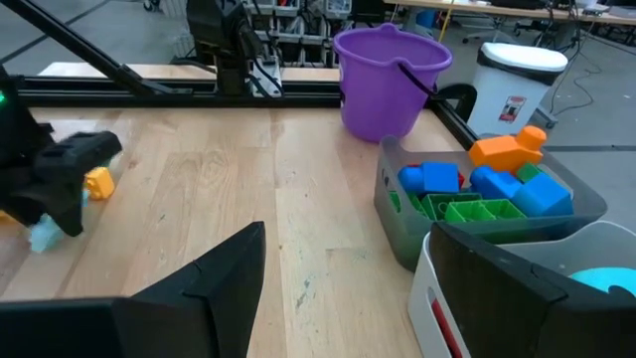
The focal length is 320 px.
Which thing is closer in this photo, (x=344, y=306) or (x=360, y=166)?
(x=344, y=306)

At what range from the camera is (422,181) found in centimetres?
33.2

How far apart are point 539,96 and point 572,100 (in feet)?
5.081

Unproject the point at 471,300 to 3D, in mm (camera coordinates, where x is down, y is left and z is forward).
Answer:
(31, -39, 82)

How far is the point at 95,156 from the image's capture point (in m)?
0.254

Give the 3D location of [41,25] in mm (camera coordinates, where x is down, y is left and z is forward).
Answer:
(-208, 372, 429)

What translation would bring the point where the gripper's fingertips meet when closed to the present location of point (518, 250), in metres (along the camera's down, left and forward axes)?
(0.041, -0.162, 0.169)

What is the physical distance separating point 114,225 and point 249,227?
11.81 inches

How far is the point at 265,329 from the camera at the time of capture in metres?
0.262

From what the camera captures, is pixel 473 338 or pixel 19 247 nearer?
pixel 473 338

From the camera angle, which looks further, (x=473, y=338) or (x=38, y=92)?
(x=38, y=92)

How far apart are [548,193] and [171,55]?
2.893 m

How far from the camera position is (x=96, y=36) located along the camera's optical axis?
9.292ft

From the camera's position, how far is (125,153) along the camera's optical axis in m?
0.425

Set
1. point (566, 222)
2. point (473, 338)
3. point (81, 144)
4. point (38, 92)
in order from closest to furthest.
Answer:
point (473, 338) < point (81, 144) < point (566, 222) < point (38, 92)

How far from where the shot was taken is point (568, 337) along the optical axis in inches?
2.15

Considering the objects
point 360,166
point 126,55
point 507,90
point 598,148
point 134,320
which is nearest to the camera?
point 134,320

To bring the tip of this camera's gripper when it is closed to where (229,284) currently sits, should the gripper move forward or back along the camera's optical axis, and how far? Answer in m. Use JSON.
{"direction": "back", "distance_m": 0.036}

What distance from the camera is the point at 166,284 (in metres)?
0.066

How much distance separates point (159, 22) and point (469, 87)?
3608 mm

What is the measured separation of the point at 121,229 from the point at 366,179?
0.936 ft

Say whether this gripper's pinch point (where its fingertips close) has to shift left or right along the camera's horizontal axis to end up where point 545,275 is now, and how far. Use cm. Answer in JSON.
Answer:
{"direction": "right", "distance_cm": 3.7}

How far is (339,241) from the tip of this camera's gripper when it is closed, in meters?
0.235

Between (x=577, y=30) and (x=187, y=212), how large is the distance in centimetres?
269.2

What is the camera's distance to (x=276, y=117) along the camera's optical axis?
0.529 meters

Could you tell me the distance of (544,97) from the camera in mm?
2819

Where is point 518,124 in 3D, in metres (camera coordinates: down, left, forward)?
(-0.338, -1.197, 1.933)
